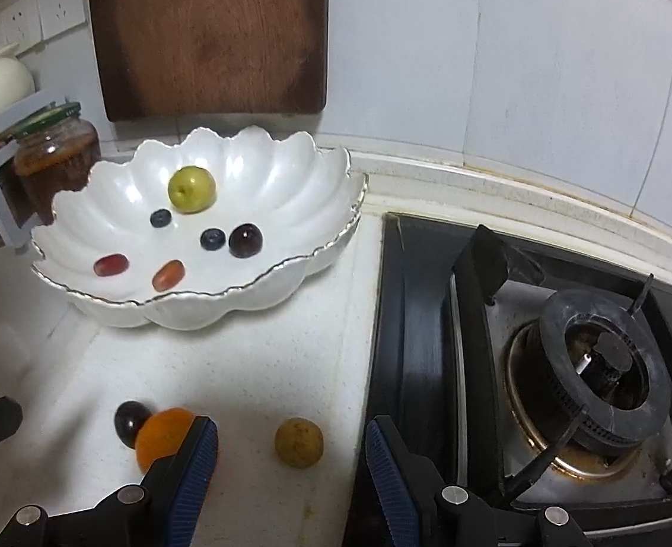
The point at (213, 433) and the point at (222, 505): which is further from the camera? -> the point at (222, 505)
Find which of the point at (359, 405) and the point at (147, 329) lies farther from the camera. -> the point at (147, 329)
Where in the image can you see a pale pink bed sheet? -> not found
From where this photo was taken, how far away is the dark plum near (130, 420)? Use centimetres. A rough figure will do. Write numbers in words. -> sixteen centimetres
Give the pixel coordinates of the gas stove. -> (582, 357)
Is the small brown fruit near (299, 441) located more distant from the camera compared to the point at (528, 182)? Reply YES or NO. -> NO
